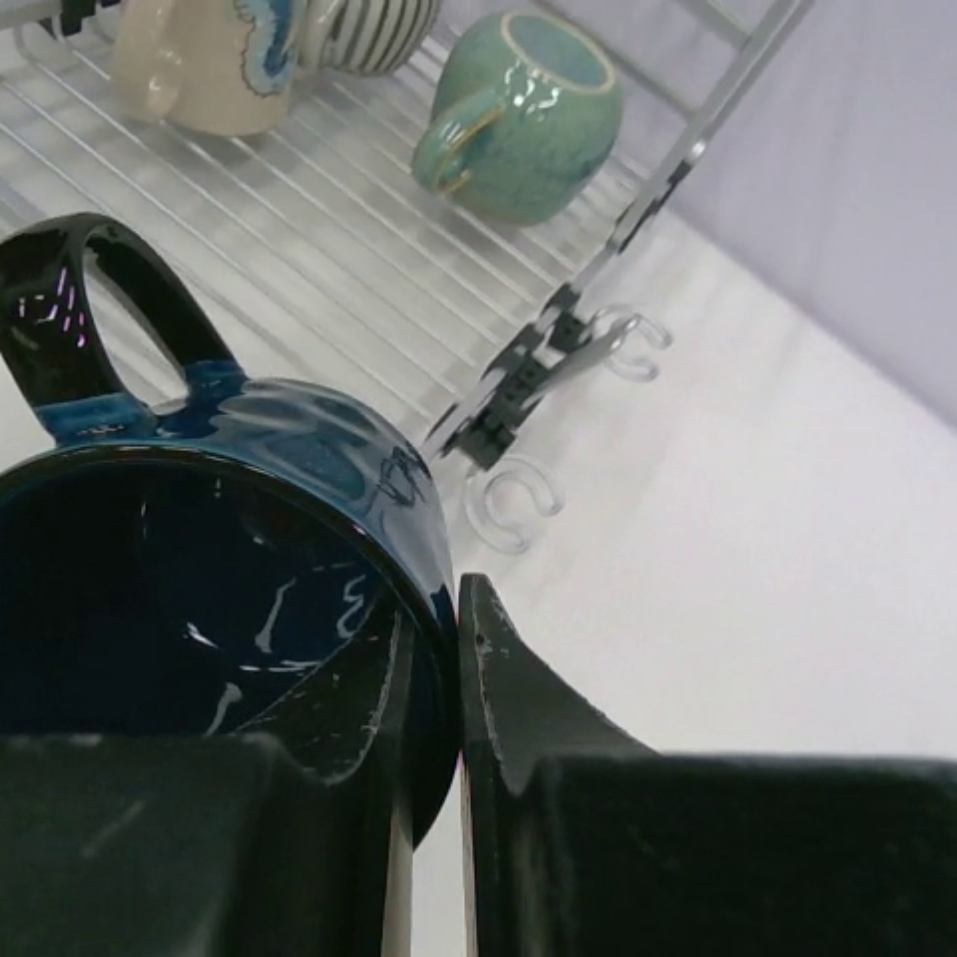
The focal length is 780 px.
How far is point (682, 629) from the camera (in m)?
0.420
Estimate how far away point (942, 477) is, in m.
0.595
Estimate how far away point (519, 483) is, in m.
0.429
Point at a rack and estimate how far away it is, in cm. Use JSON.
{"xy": [333, 274], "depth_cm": 45.7}
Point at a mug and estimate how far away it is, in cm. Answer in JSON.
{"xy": [529, 100], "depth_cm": 40.5}
